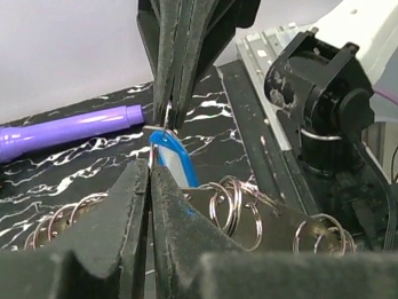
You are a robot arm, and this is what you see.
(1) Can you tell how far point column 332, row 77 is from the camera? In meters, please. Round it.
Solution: 0.39 m
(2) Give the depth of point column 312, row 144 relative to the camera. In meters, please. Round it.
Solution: 0.45 m
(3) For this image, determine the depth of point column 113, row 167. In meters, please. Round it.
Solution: 0.57 m
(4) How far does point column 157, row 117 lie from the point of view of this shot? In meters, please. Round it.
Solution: 0.18 m
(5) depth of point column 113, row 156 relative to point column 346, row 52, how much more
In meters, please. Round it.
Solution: 0.20 m
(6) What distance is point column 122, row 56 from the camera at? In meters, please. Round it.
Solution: 0.68 m
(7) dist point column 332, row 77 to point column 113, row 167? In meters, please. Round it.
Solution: 0.30 m
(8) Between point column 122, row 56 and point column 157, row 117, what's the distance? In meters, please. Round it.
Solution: 0.53 m
